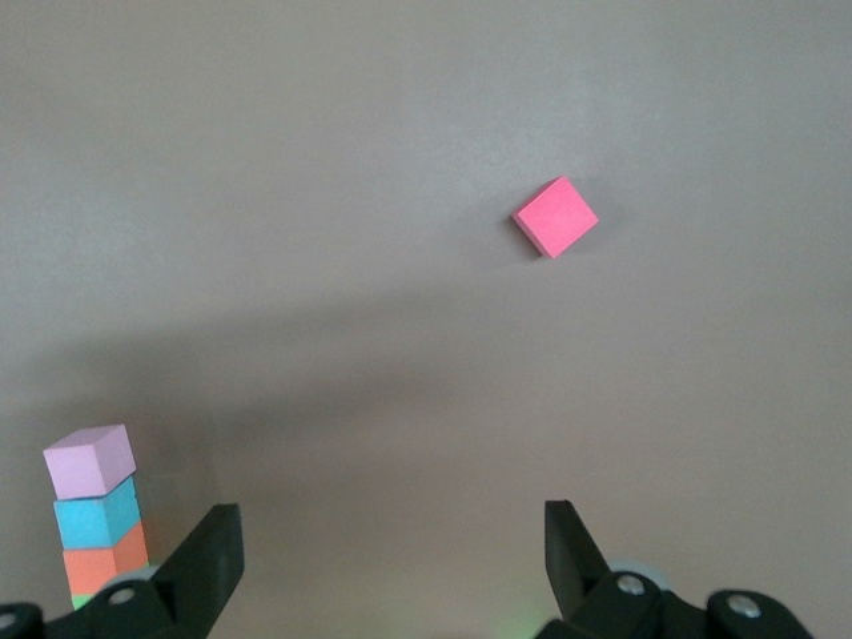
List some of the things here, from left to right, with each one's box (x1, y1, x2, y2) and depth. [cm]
1. pink cube: [44, 425, 136, 501], 58.2 cm
2. blue cube: [55, 477, 140, 550], 59.1 cm
3. orange cube: [63, 522, 148, 595], 60.4 cm
4. pink cube: [513, 176, 598, 258], 51.3 cm

